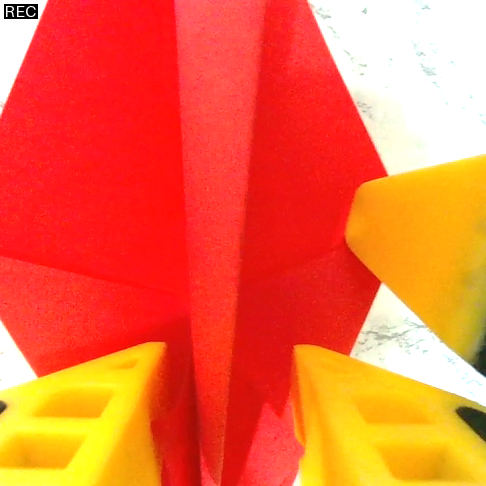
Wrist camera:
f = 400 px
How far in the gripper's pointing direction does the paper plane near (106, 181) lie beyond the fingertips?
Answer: 17 mm
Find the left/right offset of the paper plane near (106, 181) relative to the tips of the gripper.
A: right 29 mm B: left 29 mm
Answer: B: left 29 mm
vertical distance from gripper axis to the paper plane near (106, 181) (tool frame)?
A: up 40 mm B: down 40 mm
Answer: A: up 40 mm
